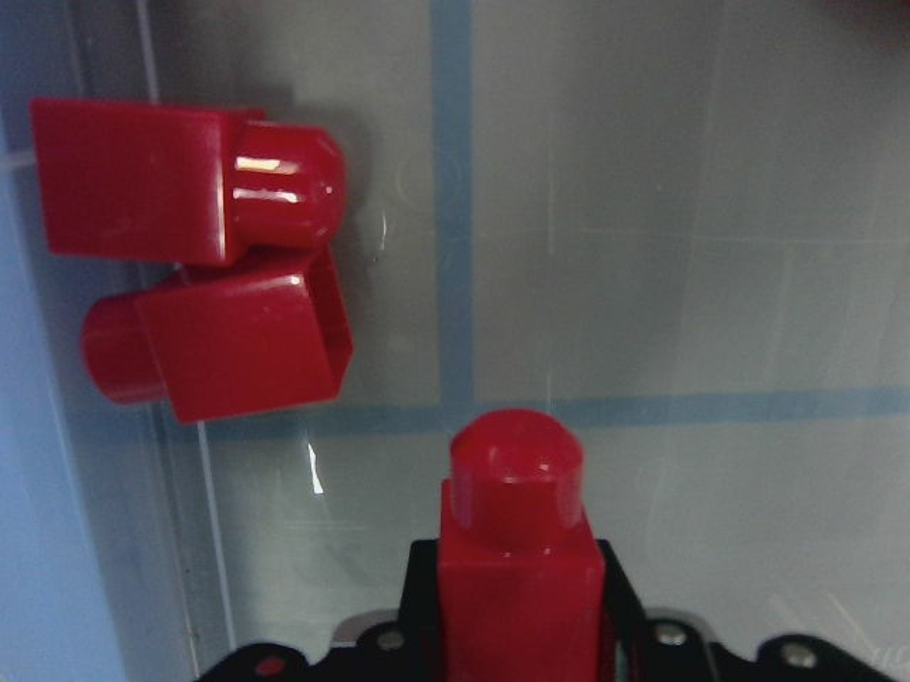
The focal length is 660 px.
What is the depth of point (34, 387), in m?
0.144
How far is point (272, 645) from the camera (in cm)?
10.8
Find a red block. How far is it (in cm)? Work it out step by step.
Pixel: (519, 569)
Endpoints: (440, 546), (596, 546)
Size in the image = 596 - 440 = 156 px
Actual size ≈ 3.1 cm
Depth = focal length × actual size / size in the image = 660 × 3.1 / 156 = 13.1 cm
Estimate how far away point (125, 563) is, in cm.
18.0
